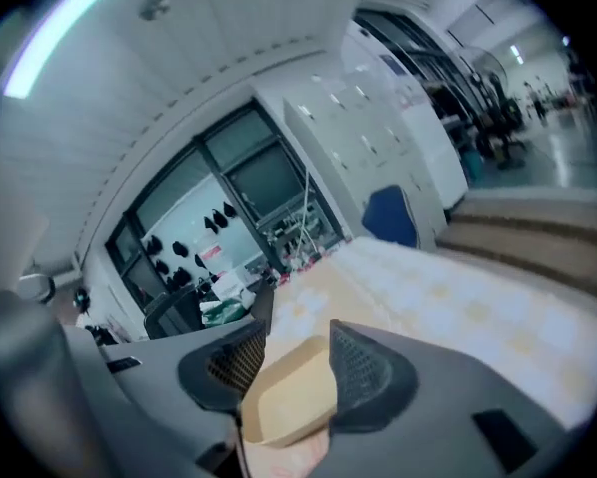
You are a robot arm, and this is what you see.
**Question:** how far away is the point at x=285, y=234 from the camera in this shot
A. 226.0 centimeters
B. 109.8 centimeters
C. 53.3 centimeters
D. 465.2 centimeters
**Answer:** A

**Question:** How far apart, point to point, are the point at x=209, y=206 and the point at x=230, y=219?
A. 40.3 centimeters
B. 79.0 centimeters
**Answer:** A

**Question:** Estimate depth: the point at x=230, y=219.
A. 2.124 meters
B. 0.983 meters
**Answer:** A

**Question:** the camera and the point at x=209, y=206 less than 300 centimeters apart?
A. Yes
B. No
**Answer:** A

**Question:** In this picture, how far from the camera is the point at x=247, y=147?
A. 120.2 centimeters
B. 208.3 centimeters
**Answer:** B

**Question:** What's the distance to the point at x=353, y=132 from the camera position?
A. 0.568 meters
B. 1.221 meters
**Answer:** B

